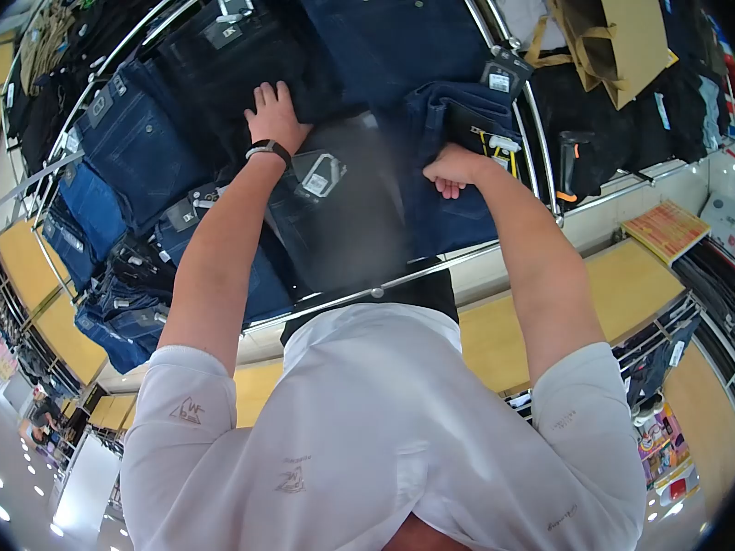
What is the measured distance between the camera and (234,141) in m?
0.45

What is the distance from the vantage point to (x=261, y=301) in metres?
0.64

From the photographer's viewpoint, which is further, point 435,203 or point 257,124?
point 435,203

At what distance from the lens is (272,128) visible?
404mm

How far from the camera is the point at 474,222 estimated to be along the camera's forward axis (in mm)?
494

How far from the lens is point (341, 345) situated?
35.6 cm

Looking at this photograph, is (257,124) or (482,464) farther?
(257,124)

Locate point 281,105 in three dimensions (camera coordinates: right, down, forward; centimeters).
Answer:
(-14.2, -28.3, 39.5)

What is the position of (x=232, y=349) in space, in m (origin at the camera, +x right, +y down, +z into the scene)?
(-0.131, 0.073, 0.248)

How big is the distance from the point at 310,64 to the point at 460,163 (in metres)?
0.31

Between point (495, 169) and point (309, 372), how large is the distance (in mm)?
361

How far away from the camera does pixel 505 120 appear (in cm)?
33.6

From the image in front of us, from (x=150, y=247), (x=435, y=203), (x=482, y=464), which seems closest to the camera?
(x=482, y=464)

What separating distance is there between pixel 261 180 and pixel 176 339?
0.24 m

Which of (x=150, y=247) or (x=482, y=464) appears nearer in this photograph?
(x=482, y=464)

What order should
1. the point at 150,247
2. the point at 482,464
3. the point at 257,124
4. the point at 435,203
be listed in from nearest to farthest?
1. the point at 482,464
2. the point at 257,124
3. the point at 435,203
4. the point at 150,247

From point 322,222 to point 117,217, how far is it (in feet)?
2.04

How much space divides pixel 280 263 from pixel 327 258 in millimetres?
109

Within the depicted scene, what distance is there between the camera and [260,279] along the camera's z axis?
0.62 m

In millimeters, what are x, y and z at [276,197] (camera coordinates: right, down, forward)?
(-183, -158, 536)

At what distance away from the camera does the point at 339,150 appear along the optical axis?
0.50m

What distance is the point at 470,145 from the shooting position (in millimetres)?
422

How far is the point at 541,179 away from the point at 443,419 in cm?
50.1
